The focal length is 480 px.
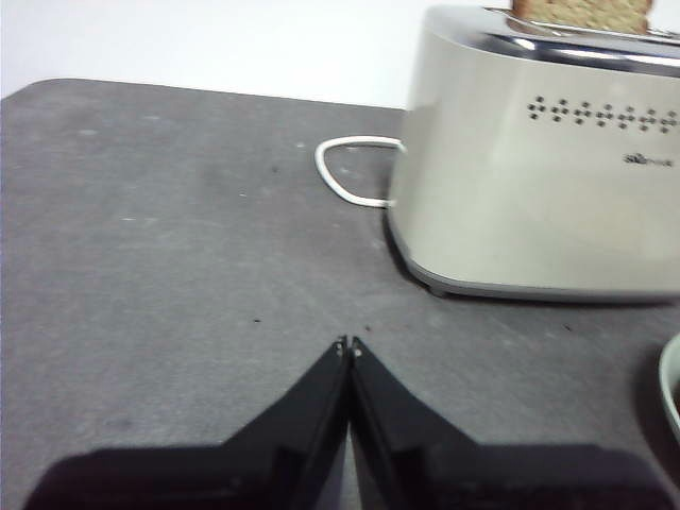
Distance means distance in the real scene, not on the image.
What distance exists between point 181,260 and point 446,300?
0.663 feet

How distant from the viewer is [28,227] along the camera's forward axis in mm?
380

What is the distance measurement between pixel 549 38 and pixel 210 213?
29.7cm

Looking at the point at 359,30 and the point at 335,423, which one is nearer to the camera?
the point at 335,423

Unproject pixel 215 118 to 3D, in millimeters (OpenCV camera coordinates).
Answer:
(-175, -181, 637)

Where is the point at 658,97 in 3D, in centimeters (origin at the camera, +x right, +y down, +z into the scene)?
(17.4, -8.9, 27.1)

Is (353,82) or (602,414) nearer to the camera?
(602,414)

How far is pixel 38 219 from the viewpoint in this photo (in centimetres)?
39.2

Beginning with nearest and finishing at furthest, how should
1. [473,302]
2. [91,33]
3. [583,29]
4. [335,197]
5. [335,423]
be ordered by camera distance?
[335,423], [583,29], [473,302], [335,197], [91,33]

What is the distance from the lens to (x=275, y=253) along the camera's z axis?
38.8cm

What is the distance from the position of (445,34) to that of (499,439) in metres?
0.238

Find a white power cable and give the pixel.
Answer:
(330, 182)

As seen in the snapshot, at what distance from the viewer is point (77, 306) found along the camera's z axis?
0.313 metres

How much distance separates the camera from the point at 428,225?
1.102 ft

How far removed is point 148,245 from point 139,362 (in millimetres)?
125

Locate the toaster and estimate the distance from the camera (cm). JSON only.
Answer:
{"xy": [542, 181], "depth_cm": 29.7}

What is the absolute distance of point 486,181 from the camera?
300 mm

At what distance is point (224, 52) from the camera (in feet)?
2.334

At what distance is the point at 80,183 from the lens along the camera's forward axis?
1.474ft
